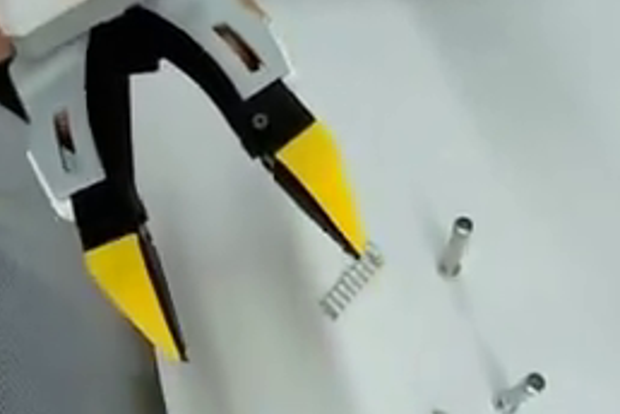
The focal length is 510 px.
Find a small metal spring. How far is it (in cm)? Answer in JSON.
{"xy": [352, 280], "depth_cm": 34.1}
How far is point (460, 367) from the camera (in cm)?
31.0
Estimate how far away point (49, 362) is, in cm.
27.9
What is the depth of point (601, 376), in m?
0.30
